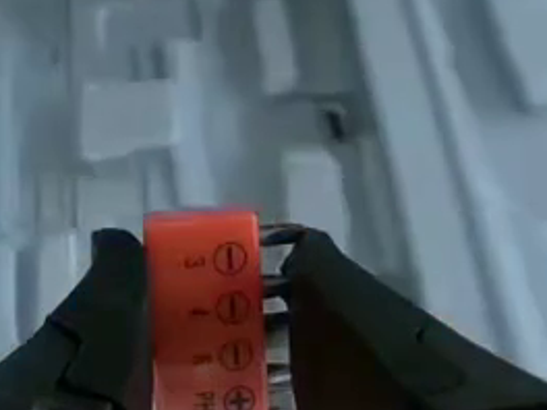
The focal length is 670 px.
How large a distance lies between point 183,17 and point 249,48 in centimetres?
2.5

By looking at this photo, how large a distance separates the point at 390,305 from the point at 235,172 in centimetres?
11.7

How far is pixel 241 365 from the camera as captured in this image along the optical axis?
10.0cm

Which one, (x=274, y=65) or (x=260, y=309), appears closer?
(x=260, y=309)

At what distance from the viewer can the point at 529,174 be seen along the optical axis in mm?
205

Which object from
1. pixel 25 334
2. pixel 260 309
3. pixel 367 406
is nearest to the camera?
pixel 367 406

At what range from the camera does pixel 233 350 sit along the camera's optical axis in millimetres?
100

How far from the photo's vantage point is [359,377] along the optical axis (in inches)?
3.00

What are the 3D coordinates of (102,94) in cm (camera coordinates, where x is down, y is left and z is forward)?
(-3.4, 5.3, 20.1)

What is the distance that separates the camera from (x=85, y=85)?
203mm

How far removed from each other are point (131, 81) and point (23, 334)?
8.2 centimetres

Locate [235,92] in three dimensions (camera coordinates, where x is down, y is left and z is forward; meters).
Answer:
(-0.035, 0.012, 0.205)

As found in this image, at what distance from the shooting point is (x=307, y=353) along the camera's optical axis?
9.0cm

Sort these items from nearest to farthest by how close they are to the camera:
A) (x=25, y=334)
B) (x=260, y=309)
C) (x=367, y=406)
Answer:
(x=367, y=406)
(x=260, y=309)
(x=25, y=334)

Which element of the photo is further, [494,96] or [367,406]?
[494,96]

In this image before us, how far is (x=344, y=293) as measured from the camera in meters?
0.087

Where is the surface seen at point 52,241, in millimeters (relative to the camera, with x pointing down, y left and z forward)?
(11, 65, 191)

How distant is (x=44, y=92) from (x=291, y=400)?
140 mm

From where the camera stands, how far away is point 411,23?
207 mm

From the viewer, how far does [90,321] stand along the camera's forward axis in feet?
0.236

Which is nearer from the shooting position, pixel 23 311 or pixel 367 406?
pixel 367 406

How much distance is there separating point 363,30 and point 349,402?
0.144 metres

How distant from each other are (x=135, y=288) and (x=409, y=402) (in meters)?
0.034
